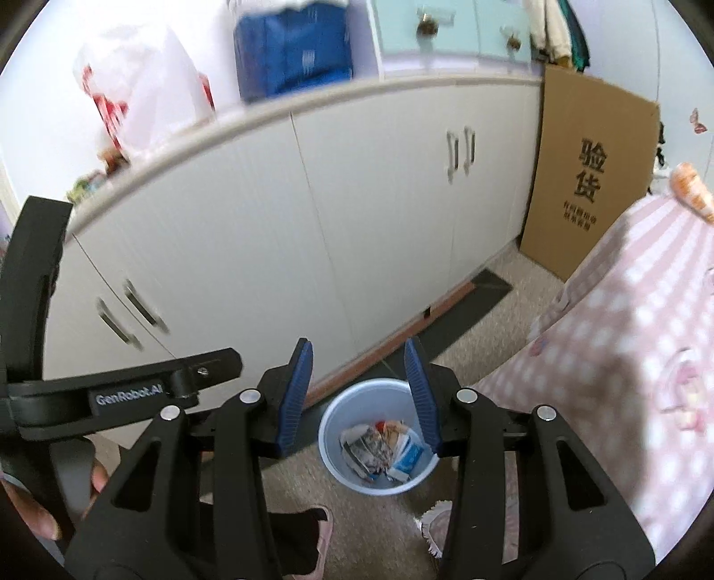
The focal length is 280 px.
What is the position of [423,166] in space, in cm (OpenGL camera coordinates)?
(14.2, 23.8, -55.9)

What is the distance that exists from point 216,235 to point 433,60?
0.65m

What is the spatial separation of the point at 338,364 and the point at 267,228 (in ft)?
1.65

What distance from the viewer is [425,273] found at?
0.79 m

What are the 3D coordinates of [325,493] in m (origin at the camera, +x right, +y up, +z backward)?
(-0.092, -0.612, -0.588)

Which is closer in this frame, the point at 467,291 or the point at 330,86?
the point at 330,86

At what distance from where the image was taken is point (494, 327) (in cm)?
88.8

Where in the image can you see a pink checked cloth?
[647, 333]

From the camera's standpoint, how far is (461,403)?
0.234ft

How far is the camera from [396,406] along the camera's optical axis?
0.60 metres

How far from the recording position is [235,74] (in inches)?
23.13

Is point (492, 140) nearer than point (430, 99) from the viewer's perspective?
No

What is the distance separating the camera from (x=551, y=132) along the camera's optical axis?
2.311 feet

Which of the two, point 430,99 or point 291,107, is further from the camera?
point 430,99

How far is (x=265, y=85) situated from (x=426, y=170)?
0.40m

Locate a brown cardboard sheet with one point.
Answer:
(589, 179)

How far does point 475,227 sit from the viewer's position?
82.4 cm

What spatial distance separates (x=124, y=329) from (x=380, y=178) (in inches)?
22.35

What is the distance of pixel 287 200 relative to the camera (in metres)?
0.43
